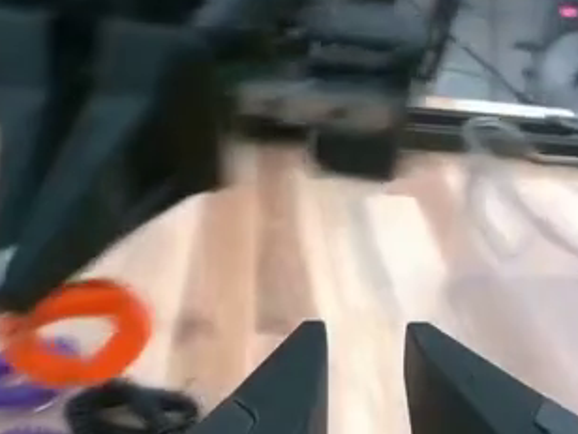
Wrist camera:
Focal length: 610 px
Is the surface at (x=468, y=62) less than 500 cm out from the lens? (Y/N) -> Y.
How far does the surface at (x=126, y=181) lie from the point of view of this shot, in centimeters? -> Around 16.5 cm.
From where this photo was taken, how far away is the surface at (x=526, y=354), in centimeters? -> Around 34.1 cm.
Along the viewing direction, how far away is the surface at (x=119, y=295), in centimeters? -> Around 17.3 cm.
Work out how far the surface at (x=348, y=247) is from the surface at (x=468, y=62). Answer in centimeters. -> Around 314.9 cm.
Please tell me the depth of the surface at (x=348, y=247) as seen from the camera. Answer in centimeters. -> Around 42.9 cm.
